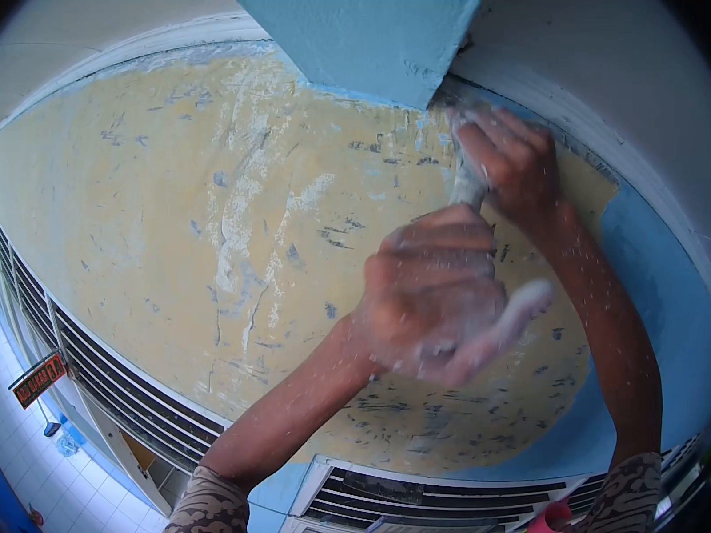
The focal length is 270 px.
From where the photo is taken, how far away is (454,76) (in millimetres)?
225

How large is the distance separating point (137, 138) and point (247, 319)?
1.088ft

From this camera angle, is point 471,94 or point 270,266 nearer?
point 471,94

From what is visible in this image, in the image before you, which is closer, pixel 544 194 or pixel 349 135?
pixel 544 194

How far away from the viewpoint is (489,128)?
17.4cm

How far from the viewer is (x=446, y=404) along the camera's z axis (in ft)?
1.140

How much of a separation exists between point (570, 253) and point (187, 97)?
464 millimetres

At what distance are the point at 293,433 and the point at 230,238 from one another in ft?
0.764

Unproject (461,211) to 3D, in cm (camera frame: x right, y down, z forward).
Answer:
(5.9, -3.1, 14.2)

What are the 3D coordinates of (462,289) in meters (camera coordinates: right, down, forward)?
(0.047, 0.010, 0.114)

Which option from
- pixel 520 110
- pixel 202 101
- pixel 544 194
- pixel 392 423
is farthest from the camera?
pixel 392 423

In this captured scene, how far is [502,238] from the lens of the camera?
27.2 centimetres

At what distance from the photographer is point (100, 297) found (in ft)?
1.259

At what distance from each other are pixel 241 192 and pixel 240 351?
22.5 centimetres

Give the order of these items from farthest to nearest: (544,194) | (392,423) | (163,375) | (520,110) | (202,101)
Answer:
(163,375) > (392,423) > (202,101) > (520,110) > (544,194)

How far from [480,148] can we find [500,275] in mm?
168

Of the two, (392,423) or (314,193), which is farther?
(392,423)

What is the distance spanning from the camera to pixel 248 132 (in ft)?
0.882

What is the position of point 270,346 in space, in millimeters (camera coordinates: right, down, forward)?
(-116, 109, 350)

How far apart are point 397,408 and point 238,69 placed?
0.505 meters

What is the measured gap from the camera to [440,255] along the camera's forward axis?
0.409ft

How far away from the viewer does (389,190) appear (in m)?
0.275

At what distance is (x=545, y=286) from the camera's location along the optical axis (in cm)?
28.1
